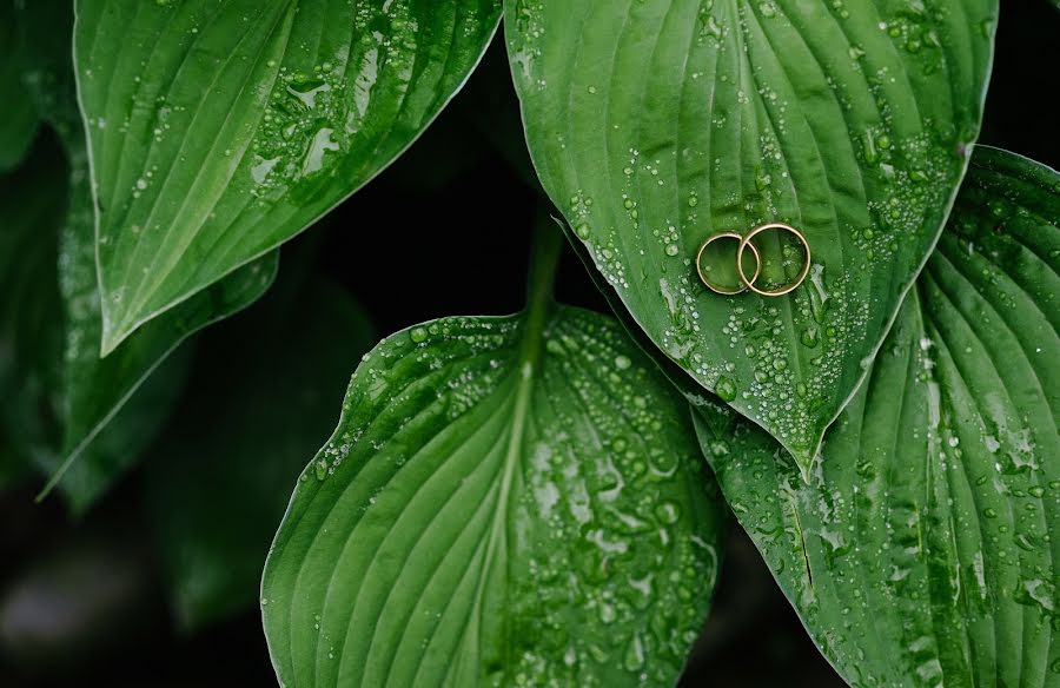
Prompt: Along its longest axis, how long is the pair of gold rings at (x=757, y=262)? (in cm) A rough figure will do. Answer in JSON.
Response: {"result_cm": 4}

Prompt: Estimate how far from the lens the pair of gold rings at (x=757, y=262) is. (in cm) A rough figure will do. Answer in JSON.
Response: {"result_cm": 44}

